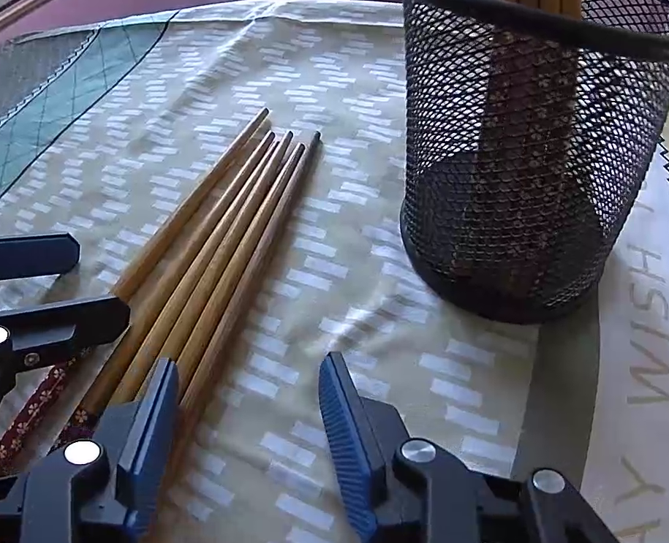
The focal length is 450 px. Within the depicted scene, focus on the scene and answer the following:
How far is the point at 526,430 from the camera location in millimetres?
117

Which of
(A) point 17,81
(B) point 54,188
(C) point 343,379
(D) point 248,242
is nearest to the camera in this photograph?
(C) point 343,379

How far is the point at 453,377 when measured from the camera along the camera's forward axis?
0.131m

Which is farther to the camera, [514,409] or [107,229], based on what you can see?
[107,229]

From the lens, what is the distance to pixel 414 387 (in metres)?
0.130

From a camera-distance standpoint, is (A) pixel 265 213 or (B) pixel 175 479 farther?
(A) pixel 265 213

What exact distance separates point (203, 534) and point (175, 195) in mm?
142

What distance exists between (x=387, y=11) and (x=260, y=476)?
281 mm

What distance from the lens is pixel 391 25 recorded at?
0.849ft

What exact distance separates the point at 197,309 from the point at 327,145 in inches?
3.95

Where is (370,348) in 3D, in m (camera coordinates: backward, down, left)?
(-0.139, 0.024, -0.012)

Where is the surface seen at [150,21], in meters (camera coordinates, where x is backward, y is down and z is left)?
(-0.309, -0.210, 0.144)

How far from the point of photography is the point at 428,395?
5.04 inches

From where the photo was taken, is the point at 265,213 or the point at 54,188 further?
the point at 54,188

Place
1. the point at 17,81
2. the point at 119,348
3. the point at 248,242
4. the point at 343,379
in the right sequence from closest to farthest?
the point at 343,379
the point at 119,348
the point at 248,242
the point at 17,81

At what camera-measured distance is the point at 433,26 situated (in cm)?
9.1

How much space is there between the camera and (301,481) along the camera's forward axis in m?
0.115

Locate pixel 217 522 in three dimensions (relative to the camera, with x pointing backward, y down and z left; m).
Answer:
(-0.107, 0.070, 0.029)

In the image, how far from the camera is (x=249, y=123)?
0.219 meters

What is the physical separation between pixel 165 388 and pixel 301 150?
129 millimetres

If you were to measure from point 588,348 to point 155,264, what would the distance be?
16.1 centimetres

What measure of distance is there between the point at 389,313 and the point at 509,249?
45 millimetres

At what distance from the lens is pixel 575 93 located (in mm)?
78
